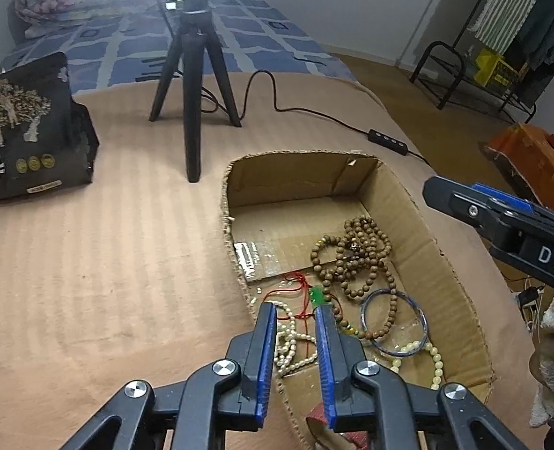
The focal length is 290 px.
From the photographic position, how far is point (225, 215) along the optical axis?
0.653ft

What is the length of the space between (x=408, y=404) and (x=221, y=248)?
0.718 ft

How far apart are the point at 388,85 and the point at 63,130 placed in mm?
1680

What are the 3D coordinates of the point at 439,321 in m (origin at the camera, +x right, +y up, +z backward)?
(0.151, -0.089, -0.228)

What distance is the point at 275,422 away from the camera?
179 mm

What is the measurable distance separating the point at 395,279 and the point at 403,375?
98 mm

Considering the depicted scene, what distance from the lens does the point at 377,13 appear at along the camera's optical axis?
1.377 metres

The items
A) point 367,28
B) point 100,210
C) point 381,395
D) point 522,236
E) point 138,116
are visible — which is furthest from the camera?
point 367,28

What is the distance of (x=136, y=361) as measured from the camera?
0.183 meters

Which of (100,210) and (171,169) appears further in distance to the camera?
(171,169)

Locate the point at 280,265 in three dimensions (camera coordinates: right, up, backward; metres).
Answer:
(0.003, -0.035, -0.250)

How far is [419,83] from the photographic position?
1665 mm

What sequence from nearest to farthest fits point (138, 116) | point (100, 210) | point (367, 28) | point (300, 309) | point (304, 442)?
point (304, 442) → point (300, 309) → point (100, 210) → point (138, 116) → point (367, 28)

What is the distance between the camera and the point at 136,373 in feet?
0.583

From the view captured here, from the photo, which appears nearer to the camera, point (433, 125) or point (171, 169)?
point (171, 169)

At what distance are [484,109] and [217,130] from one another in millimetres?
2510

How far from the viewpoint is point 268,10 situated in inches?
35.20

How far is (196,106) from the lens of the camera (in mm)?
266

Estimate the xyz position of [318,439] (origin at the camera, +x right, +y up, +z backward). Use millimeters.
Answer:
(27, -153, -163)

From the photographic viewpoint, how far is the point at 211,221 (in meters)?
0.273

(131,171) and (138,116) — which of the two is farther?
(138,116)

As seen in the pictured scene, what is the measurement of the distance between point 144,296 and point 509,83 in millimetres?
2519

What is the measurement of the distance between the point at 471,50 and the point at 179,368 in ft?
7.854
